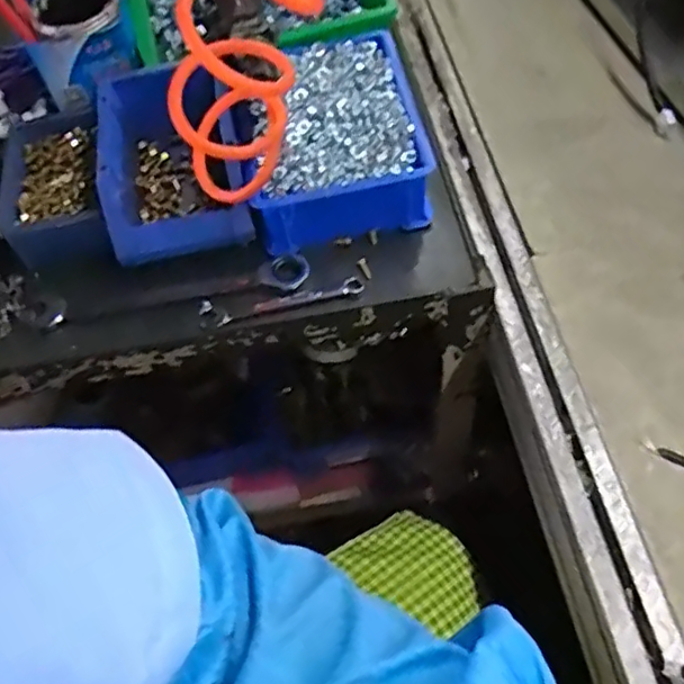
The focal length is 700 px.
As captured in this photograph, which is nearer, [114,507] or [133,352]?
[114,507]

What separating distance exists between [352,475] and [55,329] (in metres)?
0.45

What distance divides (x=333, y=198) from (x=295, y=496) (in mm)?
476

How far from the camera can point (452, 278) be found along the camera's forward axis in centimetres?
54.7

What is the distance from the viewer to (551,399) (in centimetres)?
50.4

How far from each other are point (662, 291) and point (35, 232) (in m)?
0.51

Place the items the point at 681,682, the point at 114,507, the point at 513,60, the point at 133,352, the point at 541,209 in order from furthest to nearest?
the point at 513,60 > the point at 541,209 > the point at 133,352 > the point at 681,682 > the point at 114,507

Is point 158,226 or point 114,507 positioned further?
point 158,226

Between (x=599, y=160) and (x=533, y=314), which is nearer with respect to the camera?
(x=533, y=314)

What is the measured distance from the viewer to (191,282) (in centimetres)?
57.5

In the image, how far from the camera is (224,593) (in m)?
0.30

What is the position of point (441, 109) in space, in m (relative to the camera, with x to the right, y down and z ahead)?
(0.099, -0.232, 0.697)

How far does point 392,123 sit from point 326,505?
512 millimetres

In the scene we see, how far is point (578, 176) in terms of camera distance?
0.62 m

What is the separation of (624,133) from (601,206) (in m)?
0.10

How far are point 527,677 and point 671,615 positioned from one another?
0.617 ft

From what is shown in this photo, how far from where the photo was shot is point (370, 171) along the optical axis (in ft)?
1.79

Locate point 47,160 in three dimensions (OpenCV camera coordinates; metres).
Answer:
(-0.271, -0.167, 0.643)

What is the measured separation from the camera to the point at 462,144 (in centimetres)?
67.3

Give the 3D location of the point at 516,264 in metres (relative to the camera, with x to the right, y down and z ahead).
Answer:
(0.144, -0.063, 0.573)

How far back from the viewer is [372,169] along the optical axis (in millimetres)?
547

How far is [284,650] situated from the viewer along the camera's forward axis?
0.29 m

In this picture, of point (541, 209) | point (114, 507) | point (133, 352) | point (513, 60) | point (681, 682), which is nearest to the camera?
point (114, 507)
